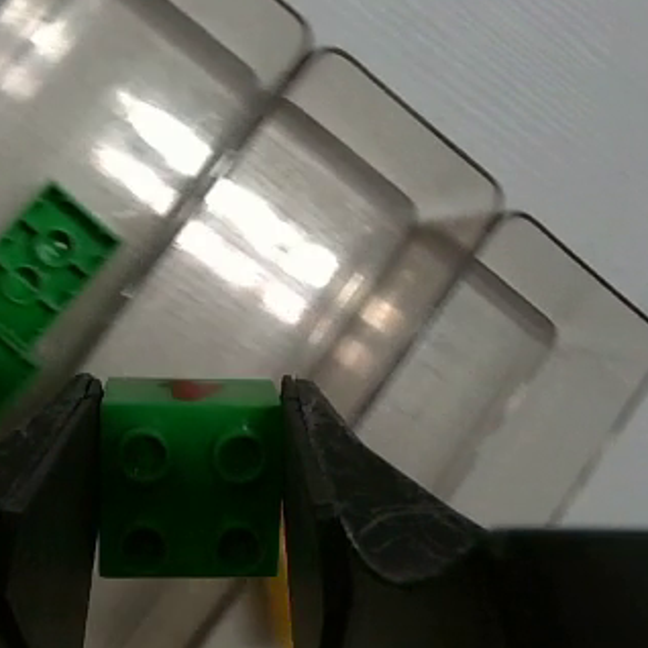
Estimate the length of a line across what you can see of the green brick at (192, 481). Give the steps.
True size ≈ 3.3 cm
Opposite edges: (192, 382), (192, 575)
Size in the image = 575 - 382 = 193 px
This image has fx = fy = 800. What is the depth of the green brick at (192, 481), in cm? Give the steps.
Distance from the camera = focal length × true size / size in the image = 800 × 3.3 / 193 = 13.7 cm
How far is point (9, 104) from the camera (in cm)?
28.1
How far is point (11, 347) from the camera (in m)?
0.262
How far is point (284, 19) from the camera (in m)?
0.290
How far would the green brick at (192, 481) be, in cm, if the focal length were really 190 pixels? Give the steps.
Distance from the camera = focal length × true size / size in the image = 190 × 3.3 / 193 = 3.2 cm
